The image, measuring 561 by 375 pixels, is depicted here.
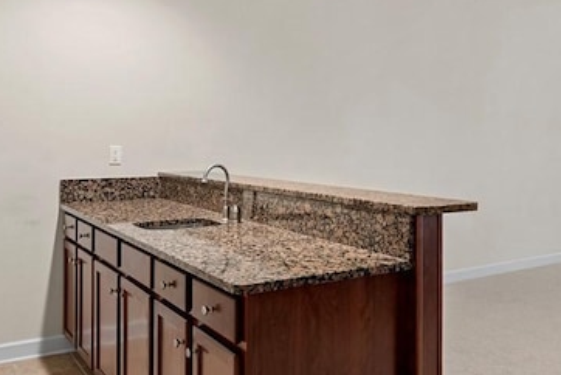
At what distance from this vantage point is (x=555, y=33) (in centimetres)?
581

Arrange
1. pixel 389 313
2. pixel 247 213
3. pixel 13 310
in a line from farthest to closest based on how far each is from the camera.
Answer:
1. pixel 13 310
2. pixel 247 213
3. pixel 389 313

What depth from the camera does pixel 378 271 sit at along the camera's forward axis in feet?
6.48

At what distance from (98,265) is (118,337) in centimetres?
41

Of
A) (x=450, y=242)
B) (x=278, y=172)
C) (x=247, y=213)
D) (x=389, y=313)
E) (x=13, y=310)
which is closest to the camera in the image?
(x=389, y=313)

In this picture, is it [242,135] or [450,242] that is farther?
[450,242]

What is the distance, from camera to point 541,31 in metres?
5.72

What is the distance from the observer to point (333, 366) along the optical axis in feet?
6.41

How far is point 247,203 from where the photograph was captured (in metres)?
3.04

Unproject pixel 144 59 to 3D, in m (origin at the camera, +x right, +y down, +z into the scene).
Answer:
(-0.84, -0.80, 3.96)

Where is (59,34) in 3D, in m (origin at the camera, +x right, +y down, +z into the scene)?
(-1.28, -0.89, 3.72)

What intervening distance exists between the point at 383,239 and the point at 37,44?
252cm

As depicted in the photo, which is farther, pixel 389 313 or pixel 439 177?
pixel 439 177

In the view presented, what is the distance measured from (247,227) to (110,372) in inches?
34.7

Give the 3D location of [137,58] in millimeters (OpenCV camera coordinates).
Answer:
(-882, -806, 3938)

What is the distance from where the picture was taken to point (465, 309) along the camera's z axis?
459 cm

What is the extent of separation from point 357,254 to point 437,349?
1.33ft

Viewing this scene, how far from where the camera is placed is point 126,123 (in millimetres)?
3951

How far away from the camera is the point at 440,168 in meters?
5.26

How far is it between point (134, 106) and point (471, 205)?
2.51 meters

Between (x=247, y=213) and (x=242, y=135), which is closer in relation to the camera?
(x=247, y=213)

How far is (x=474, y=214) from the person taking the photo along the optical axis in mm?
5470

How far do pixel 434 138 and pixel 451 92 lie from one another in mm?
442
